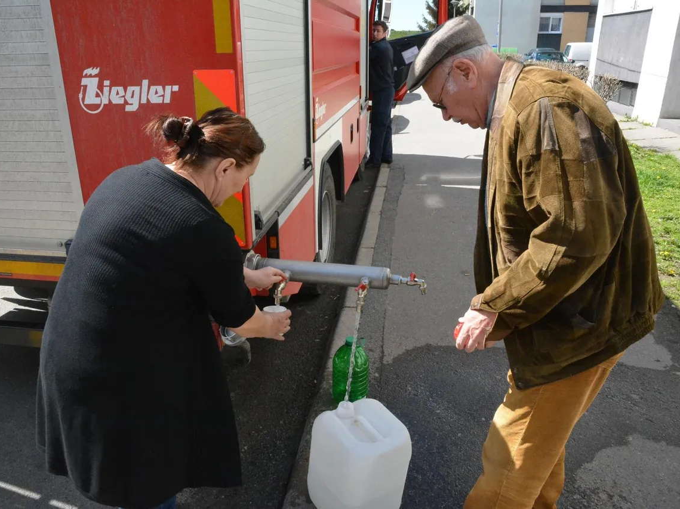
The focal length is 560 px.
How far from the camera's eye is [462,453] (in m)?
2.76

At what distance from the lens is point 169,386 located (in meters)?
1.66

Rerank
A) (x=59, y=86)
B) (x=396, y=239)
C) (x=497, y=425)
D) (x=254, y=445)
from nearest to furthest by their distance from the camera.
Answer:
(x=497, y=425) → (x=59, y=86) → (x=254, y=445) → (x=396, y=239)

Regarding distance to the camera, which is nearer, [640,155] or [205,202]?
[205,202]

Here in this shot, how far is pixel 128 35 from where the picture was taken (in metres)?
2.26

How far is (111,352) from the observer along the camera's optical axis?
5.07ft

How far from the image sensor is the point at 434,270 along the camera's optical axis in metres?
5.00

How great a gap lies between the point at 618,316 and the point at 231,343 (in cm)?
158

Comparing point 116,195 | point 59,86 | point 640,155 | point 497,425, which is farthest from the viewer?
point 640,155

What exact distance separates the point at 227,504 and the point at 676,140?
11738 mm

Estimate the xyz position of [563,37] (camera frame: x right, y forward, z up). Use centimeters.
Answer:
(1780, 4469, 1731)

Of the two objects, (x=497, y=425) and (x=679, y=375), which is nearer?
(x=497, y=425)

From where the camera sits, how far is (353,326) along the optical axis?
154 inches

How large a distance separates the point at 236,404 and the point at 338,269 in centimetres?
136

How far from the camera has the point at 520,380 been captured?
1797 mm

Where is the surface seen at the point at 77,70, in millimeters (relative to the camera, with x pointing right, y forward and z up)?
(-1100, 2336, 775)

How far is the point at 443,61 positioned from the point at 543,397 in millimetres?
1113

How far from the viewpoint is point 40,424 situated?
5.99ft

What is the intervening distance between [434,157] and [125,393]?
28.5ft

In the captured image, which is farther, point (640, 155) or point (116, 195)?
point (640, 155)

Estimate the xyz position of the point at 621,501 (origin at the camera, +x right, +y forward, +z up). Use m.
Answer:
(1.24, 2.48, -1.09)

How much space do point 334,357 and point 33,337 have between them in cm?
156

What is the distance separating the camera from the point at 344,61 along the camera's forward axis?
16.8 feet
